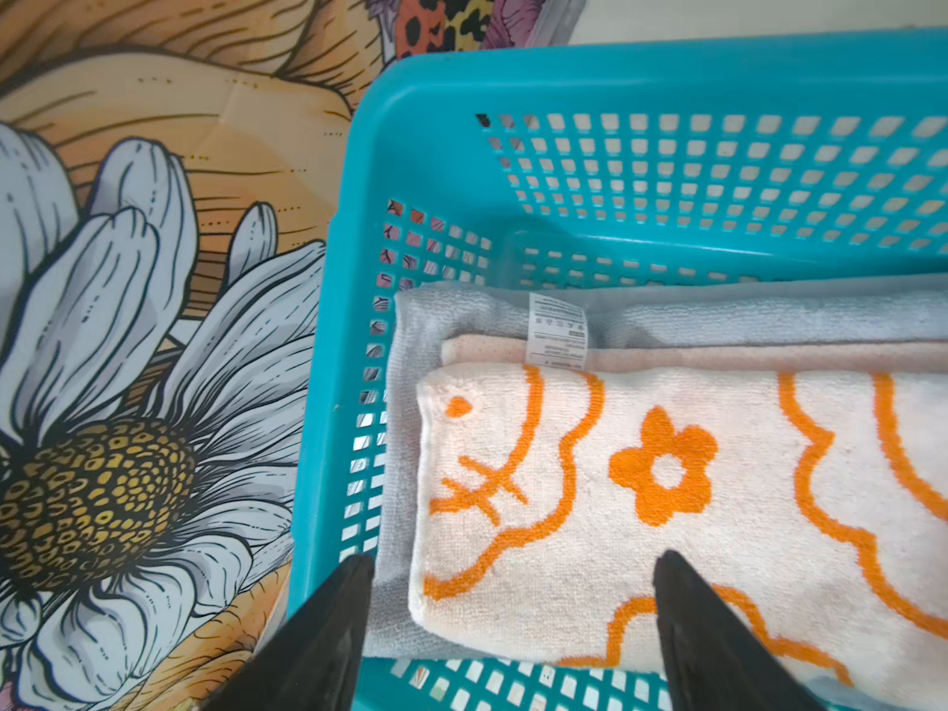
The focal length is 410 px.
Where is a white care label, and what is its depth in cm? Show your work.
Pixel: (558, 329)
Opposite edges: (528, 329), (587, 333)
Apparent size = sqrt((587 - 528)^2 + (333 - 329)^2) = 59 px
Physical size: about 2.9 cm
Depth = focal length * physical size / apparent size = 410 * 2.9 / 59 = 20.2 cm
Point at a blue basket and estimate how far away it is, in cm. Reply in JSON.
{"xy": [775, 159], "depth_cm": 14.8}
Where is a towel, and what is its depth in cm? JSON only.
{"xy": [859, 500], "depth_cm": 16.8}
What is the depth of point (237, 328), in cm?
21.6
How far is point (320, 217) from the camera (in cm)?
22.4
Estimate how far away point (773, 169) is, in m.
0.15
